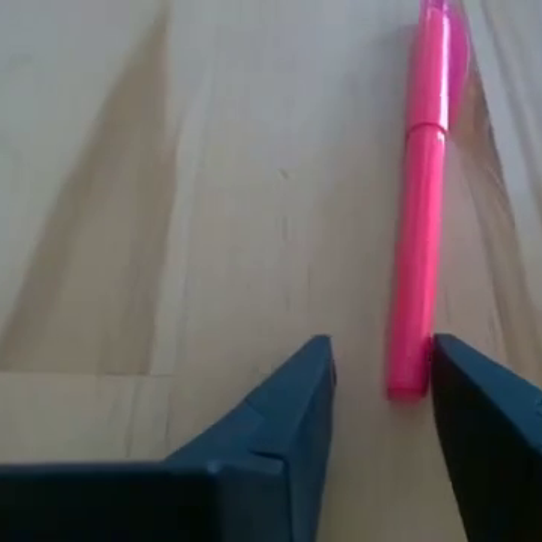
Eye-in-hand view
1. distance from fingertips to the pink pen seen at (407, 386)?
About 0.7 inches.
